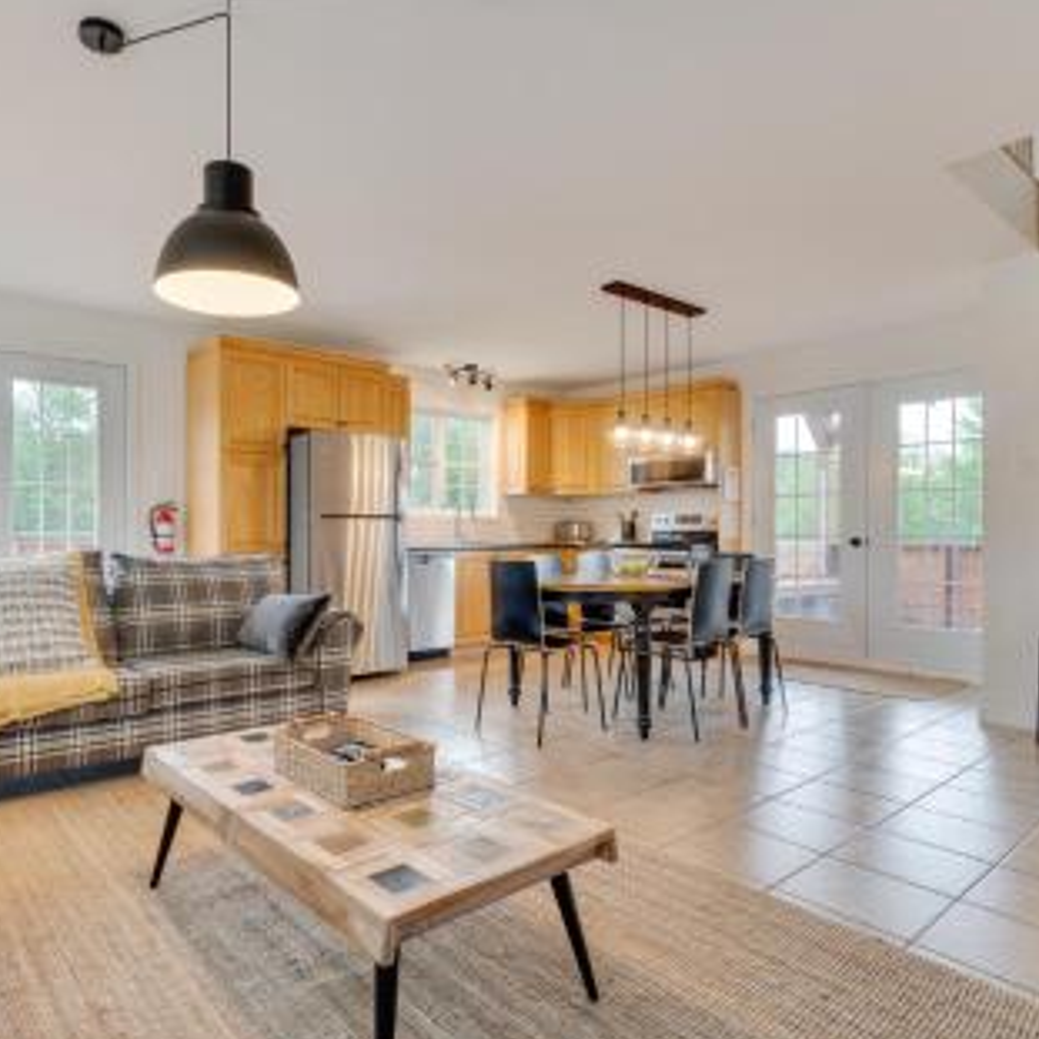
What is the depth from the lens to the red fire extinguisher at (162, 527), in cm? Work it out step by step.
Edge pixels: (164, 500), (164, 555)
True span across the line of sight ≈ 35.0 cm
Span in pixels = 555 − 500 = 55 px
Focal length ≈ 770 px
Distance from the camera = focal length × true span / span in pixels = 770 × 35.0 / 55 = 490.0 cm
